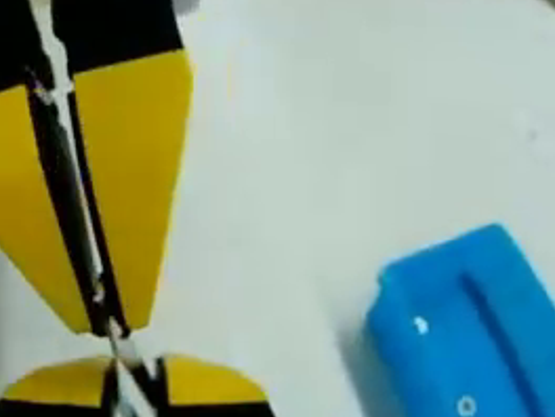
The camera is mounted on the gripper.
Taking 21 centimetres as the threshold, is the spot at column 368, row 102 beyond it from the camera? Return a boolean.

True

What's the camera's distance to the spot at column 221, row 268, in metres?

0.324 metres

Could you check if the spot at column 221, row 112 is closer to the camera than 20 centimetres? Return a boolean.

False

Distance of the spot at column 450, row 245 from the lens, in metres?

0.301 metres

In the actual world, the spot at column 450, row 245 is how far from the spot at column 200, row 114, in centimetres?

27.7 centimetres

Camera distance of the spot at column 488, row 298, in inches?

12.8 inches

